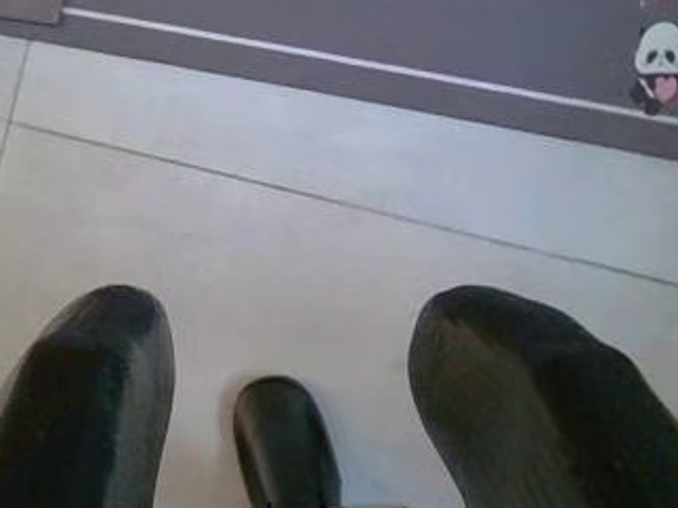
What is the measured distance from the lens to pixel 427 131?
2.151 feet

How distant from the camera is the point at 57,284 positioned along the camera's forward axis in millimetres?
633

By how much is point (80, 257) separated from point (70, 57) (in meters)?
0.153

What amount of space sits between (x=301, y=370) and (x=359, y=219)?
0.122 meters

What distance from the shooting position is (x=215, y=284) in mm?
642

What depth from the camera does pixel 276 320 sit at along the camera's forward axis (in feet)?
2.112

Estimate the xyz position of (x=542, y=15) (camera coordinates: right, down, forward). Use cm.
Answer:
(15.1, -17.9, 66.1)

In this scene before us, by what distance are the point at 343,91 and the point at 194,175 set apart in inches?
5.10

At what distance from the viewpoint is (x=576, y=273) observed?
2.171 feet

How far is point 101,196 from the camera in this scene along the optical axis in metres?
0.637

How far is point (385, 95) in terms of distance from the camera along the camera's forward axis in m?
0.653

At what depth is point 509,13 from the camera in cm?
65.9

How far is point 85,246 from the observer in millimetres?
635

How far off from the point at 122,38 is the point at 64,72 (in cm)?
5.2

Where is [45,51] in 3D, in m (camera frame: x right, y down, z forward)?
(-0.226, -0.156, 0.635)

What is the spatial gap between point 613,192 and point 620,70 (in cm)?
9.1

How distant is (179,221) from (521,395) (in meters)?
0.582

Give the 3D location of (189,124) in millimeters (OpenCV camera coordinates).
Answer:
(-114, -98, 643)
